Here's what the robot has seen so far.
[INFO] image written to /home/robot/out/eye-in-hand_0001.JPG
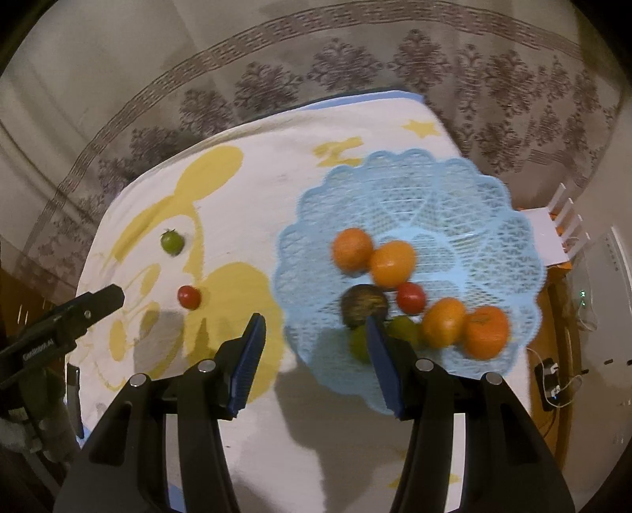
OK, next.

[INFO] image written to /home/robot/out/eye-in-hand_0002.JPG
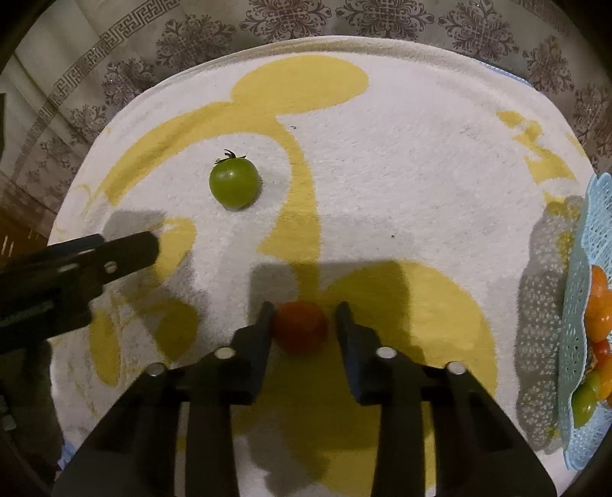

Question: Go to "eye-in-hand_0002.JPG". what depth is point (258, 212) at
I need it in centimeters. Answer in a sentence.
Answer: Its depth is about 15.6 centimeters.

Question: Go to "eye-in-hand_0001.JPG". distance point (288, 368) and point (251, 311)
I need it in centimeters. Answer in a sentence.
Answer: It comes to 7.2 centimeters.

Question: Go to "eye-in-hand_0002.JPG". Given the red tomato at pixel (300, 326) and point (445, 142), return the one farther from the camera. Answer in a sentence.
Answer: My answer is point (445, 142).

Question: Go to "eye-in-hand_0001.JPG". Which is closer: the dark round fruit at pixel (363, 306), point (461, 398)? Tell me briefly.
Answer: Looks like point (461, 398).

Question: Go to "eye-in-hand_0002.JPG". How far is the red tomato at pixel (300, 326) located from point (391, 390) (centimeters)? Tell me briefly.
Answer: Around 5.6 centimeters.

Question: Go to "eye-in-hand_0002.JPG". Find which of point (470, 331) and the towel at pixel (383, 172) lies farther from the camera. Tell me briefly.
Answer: the towel at pixel (383, 172)

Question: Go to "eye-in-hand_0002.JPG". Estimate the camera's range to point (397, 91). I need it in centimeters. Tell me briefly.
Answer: Around 16.9 centimeters.

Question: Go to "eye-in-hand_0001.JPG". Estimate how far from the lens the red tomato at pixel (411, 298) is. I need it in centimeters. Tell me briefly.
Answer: Depth: 17.5 centimeters.

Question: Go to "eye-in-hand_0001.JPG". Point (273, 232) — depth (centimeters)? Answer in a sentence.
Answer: It's about 27.5 centimeters away.

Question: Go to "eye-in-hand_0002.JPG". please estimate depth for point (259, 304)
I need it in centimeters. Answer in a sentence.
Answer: It's about 13.6 centimeters away.

